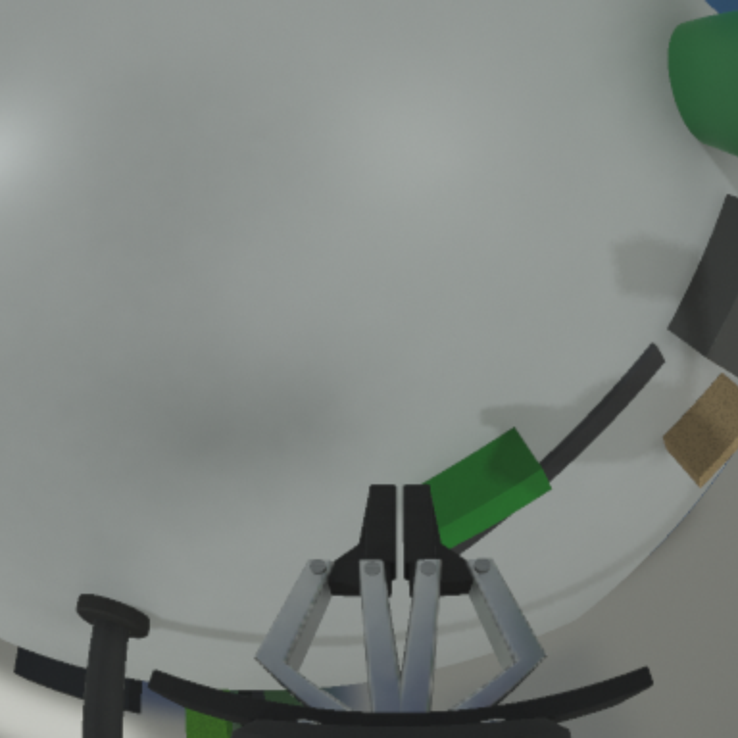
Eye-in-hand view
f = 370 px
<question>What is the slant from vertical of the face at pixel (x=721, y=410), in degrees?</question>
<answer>0°</answer>
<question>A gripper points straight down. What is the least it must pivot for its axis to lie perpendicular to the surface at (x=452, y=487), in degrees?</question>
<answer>90°</answer>
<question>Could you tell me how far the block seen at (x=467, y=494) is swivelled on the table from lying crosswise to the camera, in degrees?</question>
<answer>35°</answer>
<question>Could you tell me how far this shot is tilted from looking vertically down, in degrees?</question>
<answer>34°</answer>
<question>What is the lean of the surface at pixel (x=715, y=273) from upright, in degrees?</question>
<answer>0°</answer>
